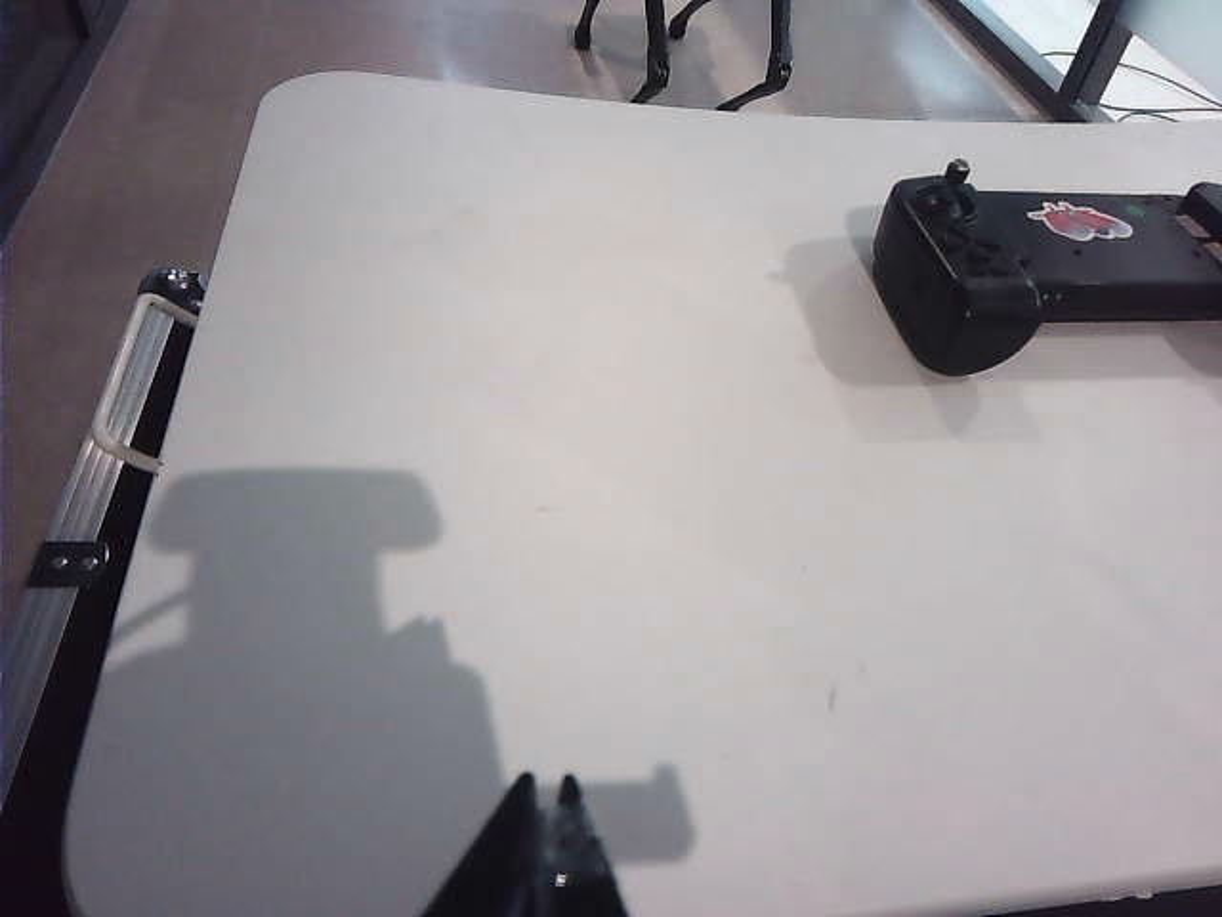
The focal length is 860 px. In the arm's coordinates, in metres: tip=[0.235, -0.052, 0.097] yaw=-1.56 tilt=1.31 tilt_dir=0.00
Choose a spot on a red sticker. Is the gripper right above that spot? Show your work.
Red sticker: pixel (1083, 224)
Going straight down, the gripper lands: below the picture
Error right in the picture: about 0.229 m
Error up in the picture: about 0.343 m
Picture right, in the arm's axes = (cos(yaw), sin(yaw)) = (cos(-1.56), sin(-1.56)) = (0.011, -1.000)
Picture up, in the arm's axes = (-sin(yaw), cos(yaw)) = (1.000, 0.011)
Move = error right * picture right + error up * picture up = 0.229 * (0.011, -1.000) + 0.343 * (1.000, 0.011) = (0.346, -0.225) m
New position = tip + move = (0.235, -0.052) + (0.346, -0.225) = (0.581, -0.277) m
Distance to move = sqrt(0.346^2 + (-0.225)^2) = 0.413 m
Lined up (within 0.02 m)? 0.413 >= 0.02, so no
